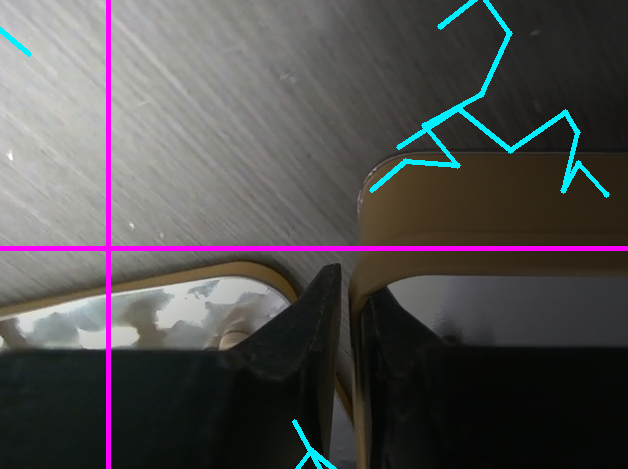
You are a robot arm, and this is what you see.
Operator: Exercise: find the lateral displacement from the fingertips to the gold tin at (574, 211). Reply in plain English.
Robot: Close to 2.5 inches right.
